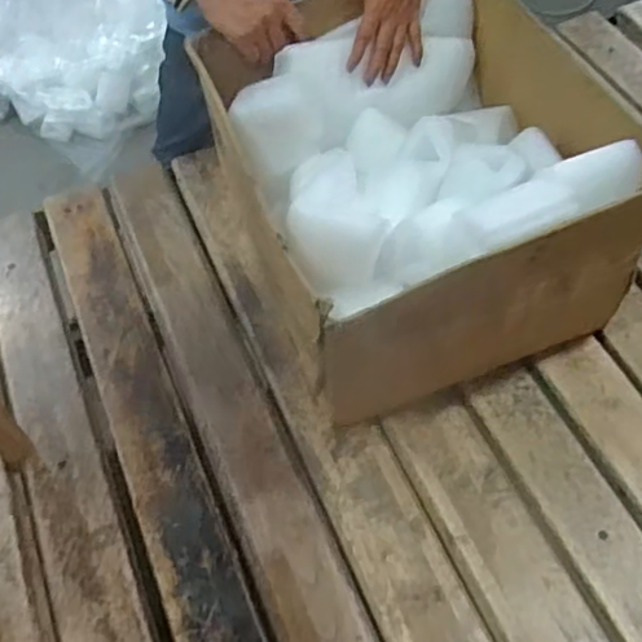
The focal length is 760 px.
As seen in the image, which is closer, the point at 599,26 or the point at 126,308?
the point at 126,308

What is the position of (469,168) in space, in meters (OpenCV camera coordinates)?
(0.165, -0.169, 0.840)

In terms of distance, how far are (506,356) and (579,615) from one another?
11.35 inches

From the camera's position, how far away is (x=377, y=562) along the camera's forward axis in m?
0.801

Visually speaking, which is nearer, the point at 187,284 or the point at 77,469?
the point at 77,469

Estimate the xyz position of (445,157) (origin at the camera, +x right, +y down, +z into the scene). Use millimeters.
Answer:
(143, -187, 863)

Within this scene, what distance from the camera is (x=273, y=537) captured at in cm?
81.8

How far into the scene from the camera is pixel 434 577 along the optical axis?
31.05 inches

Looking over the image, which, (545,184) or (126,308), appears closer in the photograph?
(545,184)

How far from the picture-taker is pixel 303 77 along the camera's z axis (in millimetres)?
909

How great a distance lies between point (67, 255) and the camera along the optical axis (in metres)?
1.057

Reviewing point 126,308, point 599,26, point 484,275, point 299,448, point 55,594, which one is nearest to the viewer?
point 484,275

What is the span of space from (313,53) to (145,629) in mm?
678

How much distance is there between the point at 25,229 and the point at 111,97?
1.040 metres

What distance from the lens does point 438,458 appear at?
869mm

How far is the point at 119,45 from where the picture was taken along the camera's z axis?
6.513 ft

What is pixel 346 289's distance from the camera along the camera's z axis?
0.801m

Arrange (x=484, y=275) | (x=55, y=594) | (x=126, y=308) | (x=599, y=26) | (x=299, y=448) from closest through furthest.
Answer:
(x=484, y=275) → (x=55, y=594) → (x=299, y=448) → (x=126, y=308) → (x=599, y=26)

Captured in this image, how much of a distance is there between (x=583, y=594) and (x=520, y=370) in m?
0.261

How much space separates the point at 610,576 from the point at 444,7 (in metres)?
0.694

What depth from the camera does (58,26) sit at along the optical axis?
199.2 centimetres

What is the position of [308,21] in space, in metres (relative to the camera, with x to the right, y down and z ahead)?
(-0.015, -0.372, 0.932)

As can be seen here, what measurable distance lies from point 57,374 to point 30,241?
240 mm
